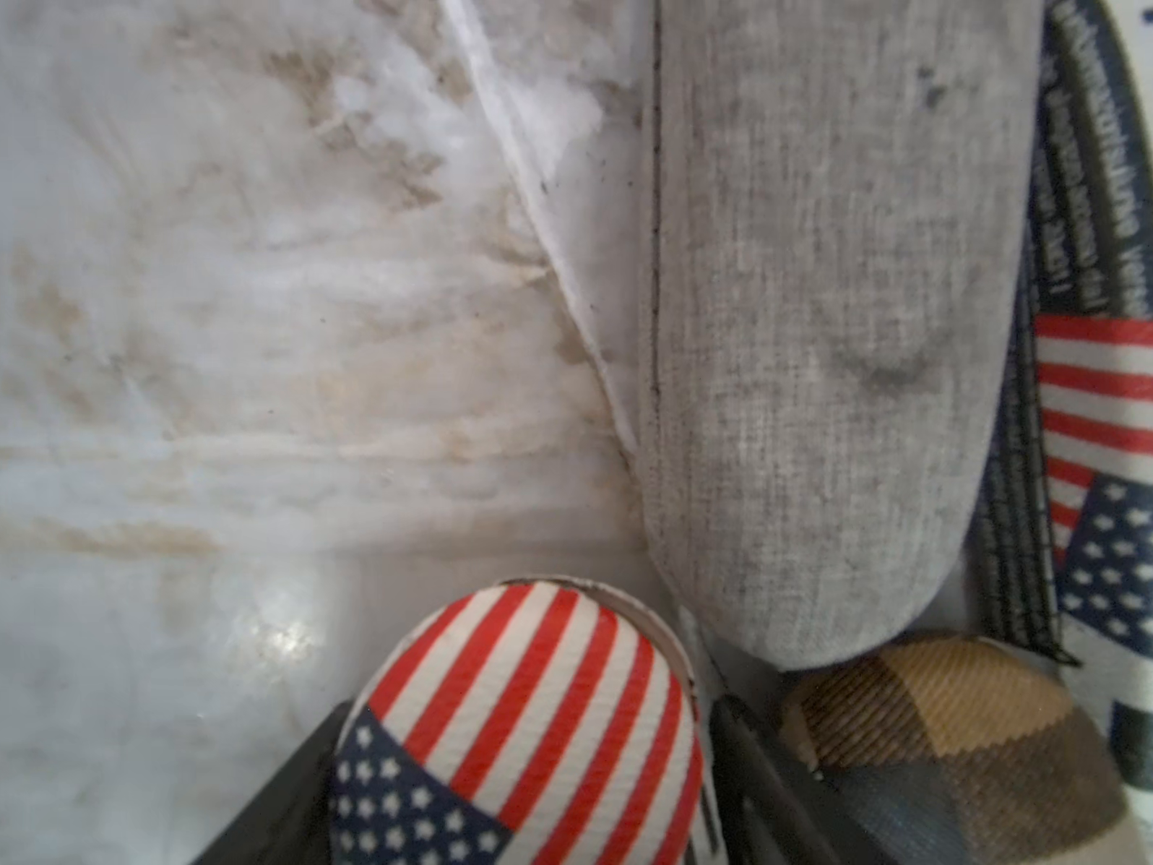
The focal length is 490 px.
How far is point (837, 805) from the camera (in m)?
0.060
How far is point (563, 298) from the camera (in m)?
0.096
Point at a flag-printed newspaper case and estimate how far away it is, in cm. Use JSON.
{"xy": [517, 749], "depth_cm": 6.5}
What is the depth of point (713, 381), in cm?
6.8
